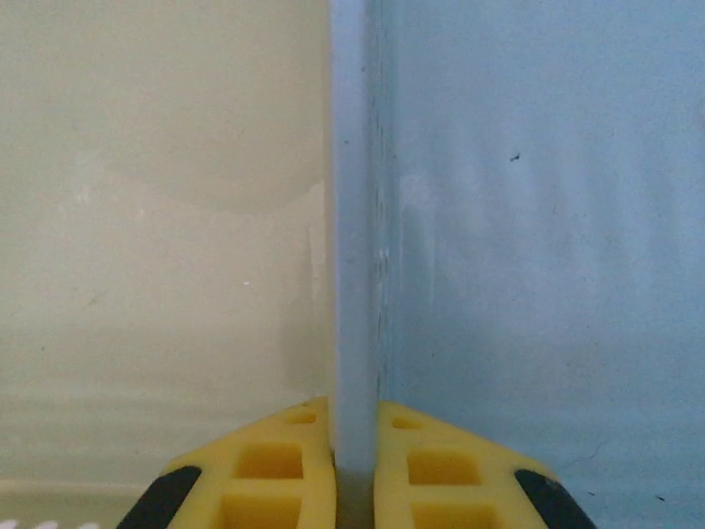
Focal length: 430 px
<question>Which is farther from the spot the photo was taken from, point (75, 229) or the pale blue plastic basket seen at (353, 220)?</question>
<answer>point (75, 229)</answer>
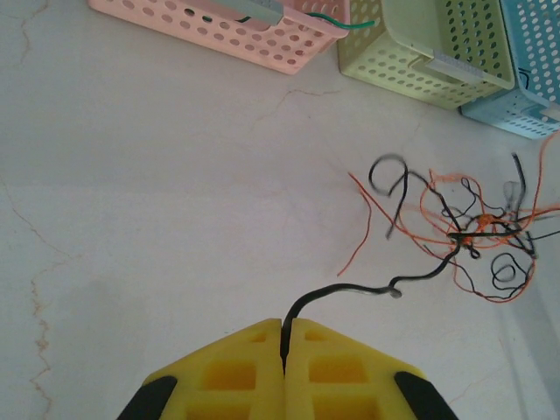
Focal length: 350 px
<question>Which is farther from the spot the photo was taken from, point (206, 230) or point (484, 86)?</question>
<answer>point (484, 86)</answer>
